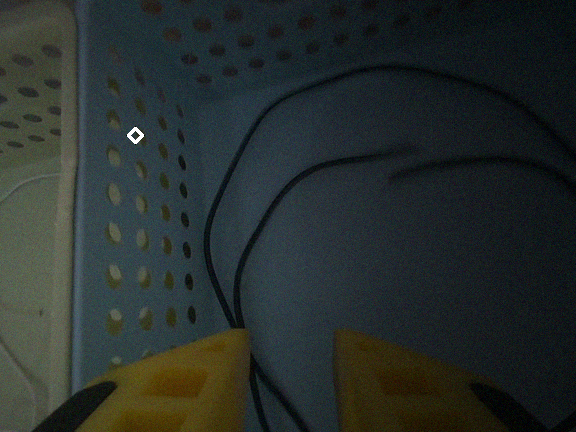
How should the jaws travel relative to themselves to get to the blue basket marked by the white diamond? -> 6.5cm left, 3.8cm up, 7.5cm forward
